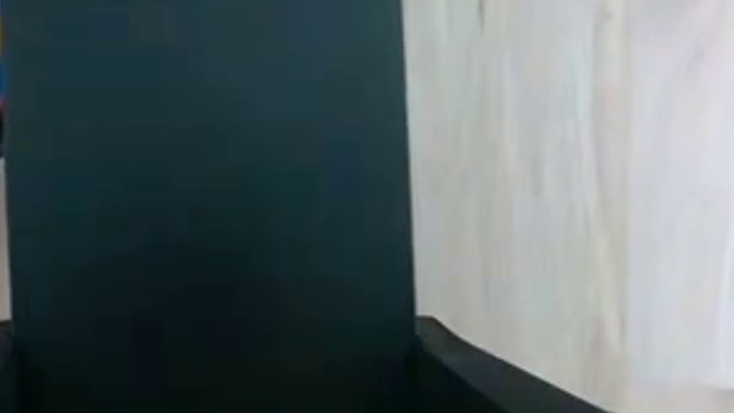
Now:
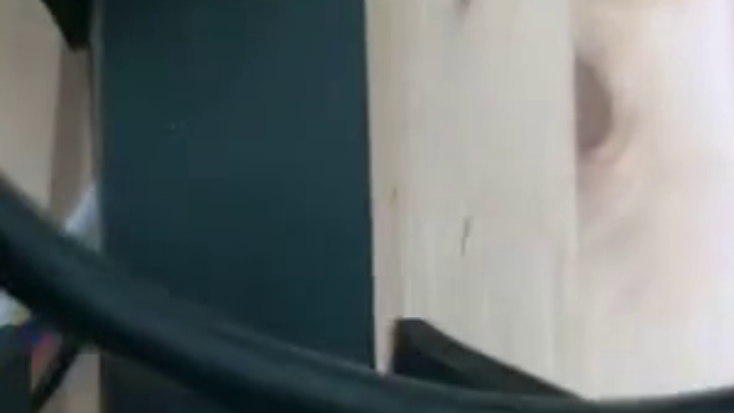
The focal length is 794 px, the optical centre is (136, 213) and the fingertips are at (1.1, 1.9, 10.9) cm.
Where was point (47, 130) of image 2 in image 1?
out of view
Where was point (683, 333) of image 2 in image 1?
out of view
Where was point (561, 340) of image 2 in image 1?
[599, 122]
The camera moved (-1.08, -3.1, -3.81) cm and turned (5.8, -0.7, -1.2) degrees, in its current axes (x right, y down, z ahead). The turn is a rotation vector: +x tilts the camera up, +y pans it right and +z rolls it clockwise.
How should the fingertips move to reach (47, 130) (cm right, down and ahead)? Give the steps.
Same point in image 1: out of view, so can't triangulate
Depth ~ 19.4 cm
Right of the camera = (x - centre x) * depth / focal length = (47 - 136) * 19.4 / 794 = -2.2 cm
Down from the camera = (y - centre y) * depth / focal length = (130 - 213) * 19.4 / 794 = -2.0 cm
Offset = (right, down, depth) - fingertips = (-2.2, -2.0, 19.4) - (1.1, 1.9, 10.9) = (-3.3, -3.9, 8.5) cm
Would closing now pinch that exact spot? no
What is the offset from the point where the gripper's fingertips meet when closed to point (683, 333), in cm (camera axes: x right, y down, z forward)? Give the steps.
Same point in image 1: out of view, so can't triangulate
Depth ~ 19.4 cm
Right of the camera ~ 13.5 cm
Down from the camera ~ 3.0 cm
Offset = (right, down, depth) - fingertips = (13.5, 3.0, 19.4) - (1.1, 1.9, 10.9) = (12.4, 1.1, 8.5) cm
Would closing now pinch that exact spot? no
